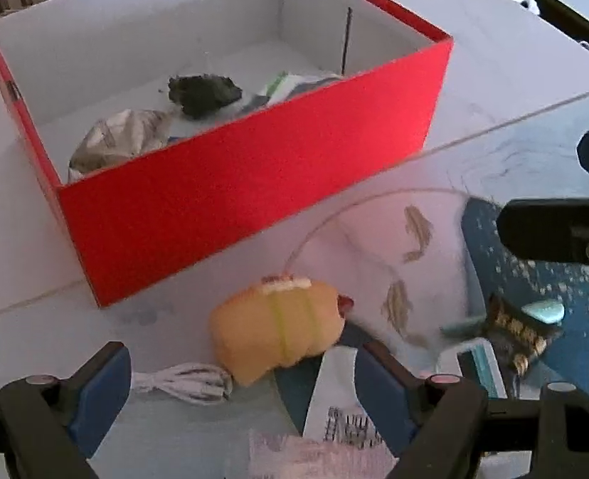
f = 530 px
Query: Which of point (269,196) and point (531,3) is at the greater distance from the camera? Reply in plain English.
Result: Of the two, point (269,196) and point (531,3), the farther is point (531,3).
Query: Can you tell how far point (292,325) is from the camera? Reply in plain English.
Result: The image puts point (292,325) at a depth of 273 mm.
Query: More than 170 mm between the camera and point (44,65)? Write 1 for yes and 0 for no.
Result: 1
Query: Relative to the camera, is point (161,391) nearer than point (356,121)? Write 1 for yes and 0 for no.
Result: 1
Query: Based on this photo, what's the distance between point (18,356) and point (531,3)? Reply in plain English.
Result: The actual distance between point (18,356) and point (531,3) is close to 2589 mm.
